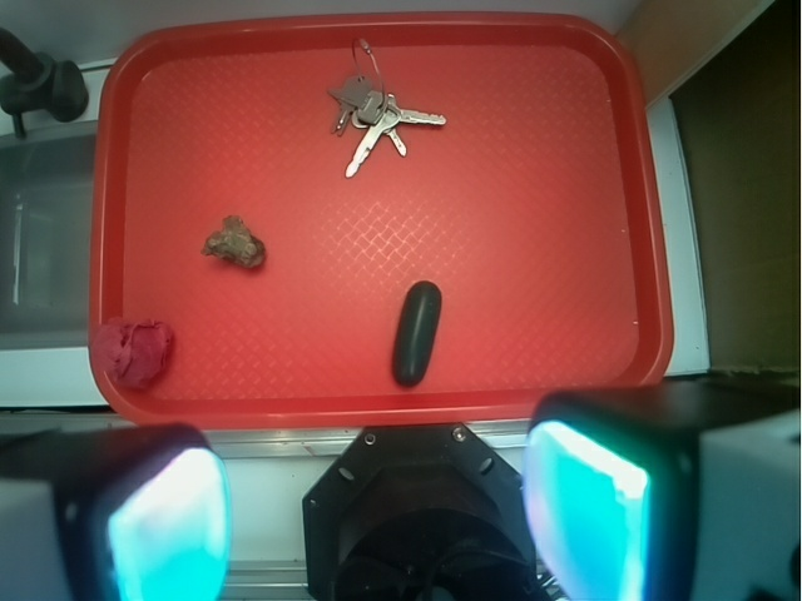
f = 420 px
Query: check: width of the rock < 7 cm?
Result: Yep
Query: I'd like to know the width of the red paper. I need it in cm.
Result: 4.5
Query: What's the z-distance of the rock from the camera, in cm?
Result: 26.8
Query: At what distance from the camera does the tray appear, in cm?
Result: 29.5
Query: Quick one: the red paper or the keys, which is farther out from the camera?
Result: keys
